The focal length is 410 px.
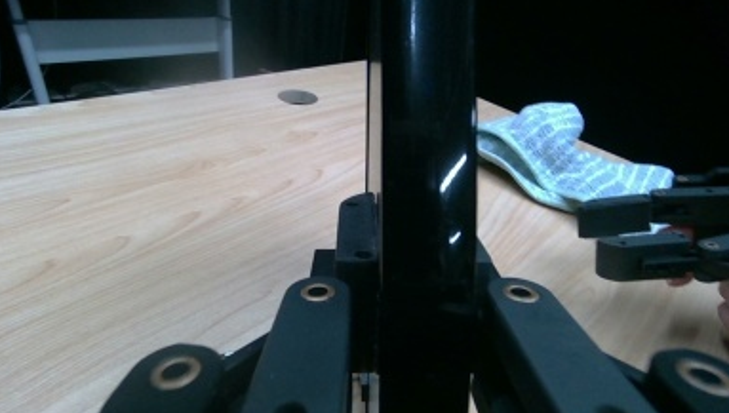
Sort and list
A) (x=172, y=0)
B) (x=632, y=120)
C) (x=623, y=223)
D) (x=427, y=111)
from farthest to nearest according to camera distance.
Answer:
(x=172, y=0) > (x=632, y=120) > (x=623, y=223) > (x=427, y=111)

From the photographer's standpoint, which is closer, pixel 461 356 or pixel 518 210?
pixel 461 356

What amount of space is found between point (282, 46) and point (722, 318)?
1.805 meters

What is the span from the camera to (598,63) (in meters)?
0.698

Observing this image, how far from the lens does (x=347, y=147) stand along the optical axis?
41.6 centimetres

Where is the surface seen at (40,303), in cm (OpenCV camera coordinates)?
(-17.4, 5.2, 21.5)

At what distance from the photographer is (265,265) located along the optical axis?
266mm

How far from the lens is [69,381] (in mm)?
185

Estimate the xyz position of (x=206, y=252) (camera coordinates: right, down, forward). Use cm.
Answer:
(-10.3, 3.0, 26.7)

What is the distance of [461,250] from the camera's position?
6.6 cm

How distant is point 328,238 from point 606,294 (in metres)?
0.204

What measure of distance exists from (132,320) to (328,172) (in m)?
0.203

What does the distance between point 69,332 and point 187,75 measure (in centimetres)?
183.6

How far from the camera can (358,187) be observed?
0.360 meters

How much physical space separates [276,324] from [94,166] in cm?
33.0

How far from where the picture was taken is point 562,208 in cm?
38.3

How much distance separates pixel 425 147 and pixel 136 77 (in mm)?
2027

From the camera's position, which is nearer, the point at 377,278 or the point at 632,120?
the point at 377,278

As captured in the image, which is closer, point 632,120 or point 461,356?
point 461,356

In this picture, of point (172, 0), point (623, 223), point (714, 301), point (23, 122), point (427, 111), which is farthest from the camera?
point (172, 0)

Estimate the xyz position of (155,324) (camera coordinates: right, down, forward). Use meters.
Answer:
(-0.112, 0.063, 0.217)

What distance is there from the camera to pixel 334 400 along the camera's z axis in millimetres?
50

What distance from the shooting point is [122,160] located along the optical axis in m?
0.334
